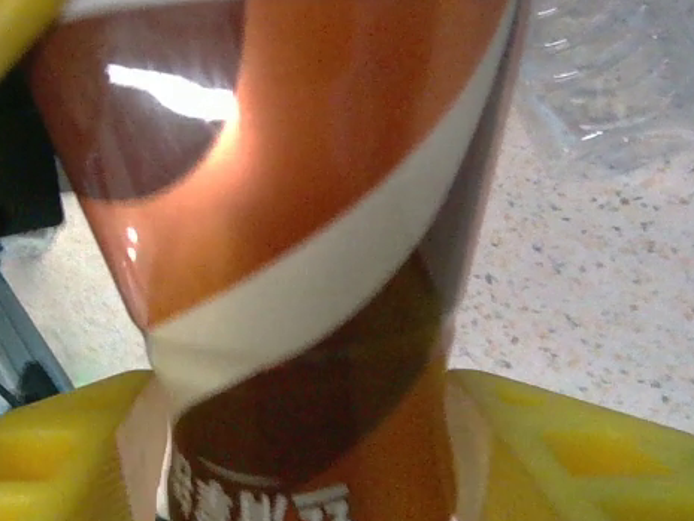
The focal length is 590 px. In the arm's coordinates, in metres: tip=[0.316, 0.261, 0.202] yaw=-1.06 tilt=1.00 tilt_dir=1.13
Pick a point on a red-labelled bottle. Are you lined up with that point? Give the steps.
Red-labelled bottle: at (270, 82)
Where the gripper would land if lowered straight down: (303, 402)
Offset right in the image ~ 0.032 m (measured in the arm's xy plane; from this camera angle, the point appears left of the landing spot)
Offset up in the image ~ 0.030 m
Image right, in the arm's axes = (cos(yaw), sin(yaw)) = (cos(-1.06), sin(-1.06)) = (0.489, -0.872)
Image up, in the arm's axes = (-sin(yaw), cos(yaw)) = (0.872, 0.489)
Move = offset right * image right + offset up * image up = 0.032 * (0.489, -0.872) + 0.030 * (0.872, 0.489) = (0.042, -0.013) m
Goal = tip + move = (0.316, 0.261) + (0.042, -0.013) = (0.358, 0.248) m
Length of the move = sqrt(0.042**2 + (-0.013)**2) = 0.044 m
Lined up (within 0.02 m)? 0.044 >= 0.02, so no
